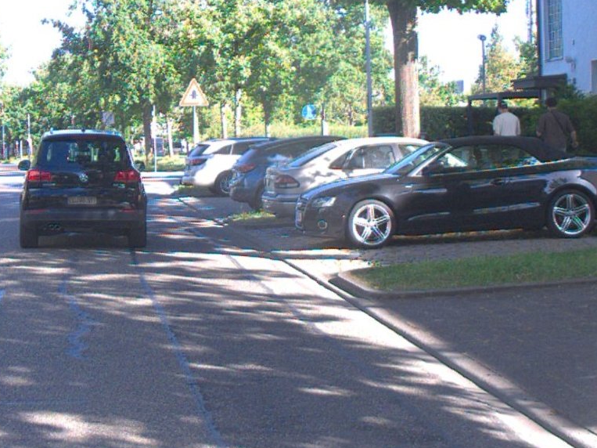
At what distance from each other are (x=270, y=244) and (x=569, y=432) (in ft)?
38.6

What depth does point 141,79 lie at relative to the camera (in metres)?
60.9

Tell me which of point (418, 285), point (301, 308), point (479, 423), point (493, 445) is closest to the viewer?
point (493, 445)

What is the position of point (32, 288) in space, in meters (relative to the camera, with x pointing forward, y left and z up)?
(13.04, 2.77, -0.65)

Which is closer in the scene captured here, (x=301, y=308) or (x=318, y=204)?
(x=301, y=308)

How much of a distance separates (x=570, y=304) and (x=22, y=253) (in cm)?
826

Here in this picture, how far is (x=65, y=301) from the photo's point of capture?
12000 millimetres

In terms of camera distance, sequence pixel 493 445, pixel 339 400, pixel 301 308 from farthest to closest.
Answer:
1. pixel 301 308
2. pixel 339 400
3. pixel 493 445

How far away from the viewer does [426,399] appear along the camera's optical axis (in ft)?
25.8

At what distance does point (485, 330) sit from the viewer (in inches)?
405

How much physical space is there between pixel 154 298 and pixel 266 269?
3.13 metres

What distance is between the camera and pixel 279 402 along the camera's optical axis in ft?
25.3

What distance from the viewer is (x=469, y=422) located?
7.26 m

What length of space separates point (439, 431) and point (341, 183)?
35.7 ft

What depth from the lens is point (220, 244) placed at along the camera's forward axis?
18.7 m

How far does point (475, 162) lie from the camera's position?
18927 mm

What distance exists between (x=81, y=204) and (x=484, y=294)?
6735 mm

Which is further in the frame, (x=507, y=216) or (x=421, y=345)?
(x=507, y=216)

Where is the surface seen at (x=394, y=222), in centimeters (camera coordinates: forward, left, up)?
(1738, -128, 2)

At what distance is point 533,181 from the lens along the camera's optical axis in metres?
17.7

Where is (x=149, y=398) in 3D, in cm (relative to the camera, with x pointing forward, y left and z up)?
(764, 90, -100)

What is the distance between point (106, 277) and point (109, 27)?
49308 millimetres

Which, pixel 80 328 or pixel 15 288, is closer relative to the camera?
pixel 80 328
